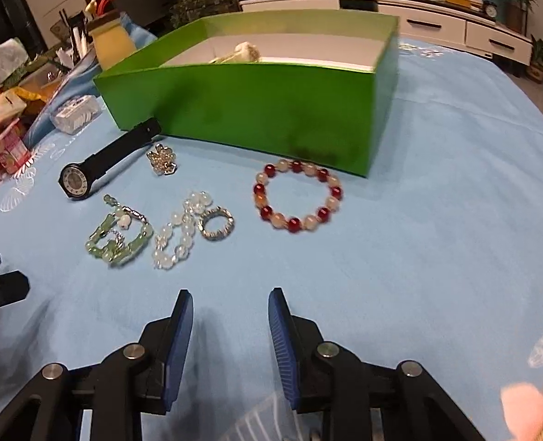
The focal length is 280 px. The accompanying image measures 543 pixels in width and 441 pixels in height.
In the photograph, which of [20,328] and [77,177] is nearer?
[20,328]

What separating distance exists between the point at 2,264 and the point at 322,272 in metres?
0.280

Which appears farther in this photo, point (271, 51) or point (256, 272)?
point (271, 51)

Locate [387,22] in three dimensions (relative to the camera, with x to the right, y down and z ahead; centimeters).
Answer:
(13.7, -21.6, 23.7)

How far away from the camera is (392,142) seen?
20.2 centimetres

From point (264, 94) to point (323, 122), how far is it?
0.041 m

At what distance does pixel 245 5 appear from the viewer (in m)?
1.371

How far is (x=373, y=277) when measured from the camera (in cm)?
13.8

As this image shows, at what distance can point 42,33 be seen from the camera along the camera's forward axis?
5.647 ft

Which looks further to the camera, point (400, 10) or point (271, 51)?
point (400, 10)

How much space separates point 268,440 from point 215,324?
0.063 metres

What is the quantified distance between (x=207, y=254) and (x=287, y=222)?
5.0 cm

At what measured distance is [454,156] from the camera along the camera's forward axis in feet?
0.612

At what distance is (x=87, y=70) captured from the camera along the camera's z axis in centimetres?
35.4

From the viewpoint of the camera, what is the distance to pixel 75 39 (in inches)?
13.86

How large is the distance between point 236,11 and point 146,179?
75.82 inches

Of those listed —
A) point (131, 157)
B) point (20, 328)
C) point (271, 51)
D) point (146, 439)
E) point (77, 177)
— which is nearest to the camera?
point (146, 439)

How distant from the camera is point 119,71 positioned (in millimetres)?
254

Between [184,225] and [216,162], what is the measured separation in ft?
0.206

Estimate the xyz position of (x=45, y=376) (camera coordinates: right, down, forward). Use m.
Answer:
(-0.061, 0.044, 0.050)

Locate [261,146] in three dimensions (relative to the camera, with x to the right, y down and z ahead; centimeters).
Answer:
(-0.7, -5.5, 20.6)

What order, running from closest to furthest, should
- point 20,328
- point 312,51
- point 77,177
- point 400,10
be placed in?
point 20,328 < point 77,177 < point 312,51 < point 400,10

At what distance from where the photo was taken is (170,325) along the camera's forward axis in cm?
8.9
